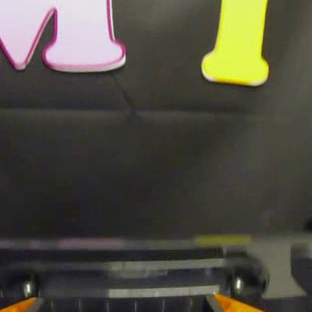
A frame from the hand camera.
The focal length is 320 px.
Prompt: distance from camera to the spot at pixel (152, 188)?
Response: 67.8 cm.

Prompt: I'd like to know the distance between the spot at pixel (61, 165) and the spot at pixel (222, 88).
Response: 37.1 cm.

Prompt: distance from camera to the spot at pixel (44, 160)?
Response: 61.5 cm.

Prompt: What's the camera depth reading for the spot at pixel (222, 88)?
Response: 64.1 cm.

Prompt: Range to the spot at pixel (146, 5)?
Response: 55.9 cm.

